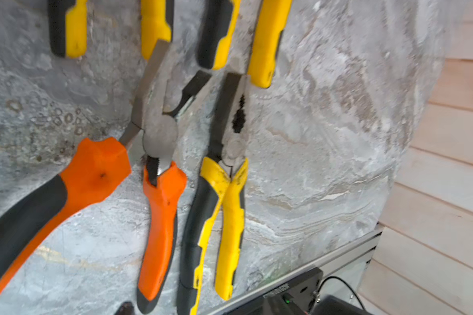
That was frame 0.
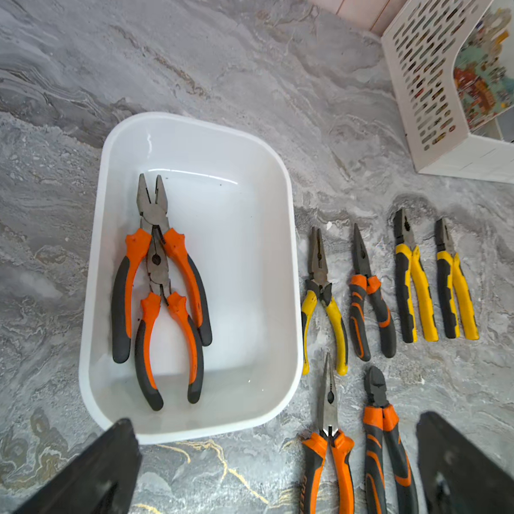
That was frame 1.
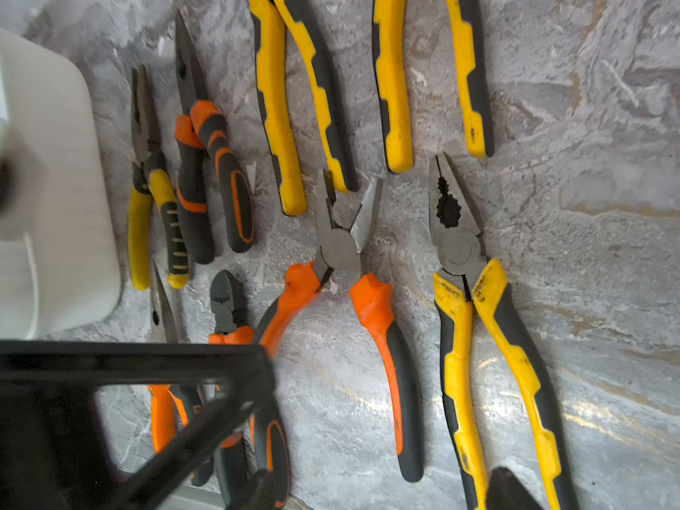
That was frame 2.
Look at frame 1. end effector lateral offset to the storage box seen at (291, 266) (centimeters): right 1.3
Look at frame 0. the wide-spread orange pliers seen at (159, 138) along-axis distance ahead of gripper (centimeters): 5.7
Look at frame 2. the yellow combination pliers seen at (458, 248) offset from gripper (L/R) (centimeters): right 3.2
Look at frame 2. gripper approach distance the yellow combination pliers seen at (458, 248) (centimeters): 9.4
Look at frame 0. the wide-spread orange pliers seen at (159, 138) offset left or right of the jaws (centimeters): left 2.1
